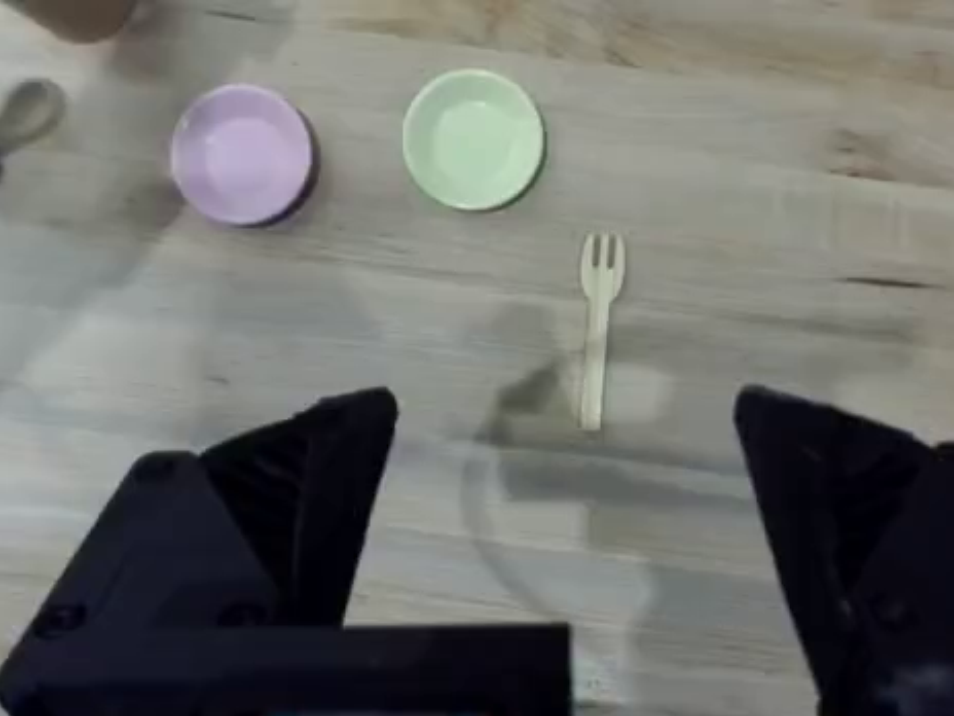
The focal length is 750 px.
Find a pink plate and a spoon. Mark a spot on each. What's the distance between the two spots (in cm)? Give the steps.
Pink plate: pixel (245, 153), depth ≈ 43.0 cm
Spoon: pixel (27, 114), depth ≈ 43.6 cm
Offset in the image plane ≈ 13.2 cm
Depth offset = 43.6 - 43.0 = 0.6 cm
Total distance = √(offset in the image plane² + depth offset²) = √(13.2² + 0.6²) = 13.2 cm
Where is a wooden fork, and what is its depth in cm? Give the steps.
Pixel: (599, 326)
Opposite edges: (596, 431), (604, 234)
Apparent span = √((604 - 596)² + (431 - 234)²) = 197 px
Physical span ≈ 11.3 cm
Depth = focal length · physical span / apparent span = 750 · 11.3 / 197 = 43.0 cm
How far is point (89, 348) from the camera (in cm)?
43.7
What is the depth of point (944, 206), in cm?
43.1
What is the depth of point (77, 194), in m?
0.44
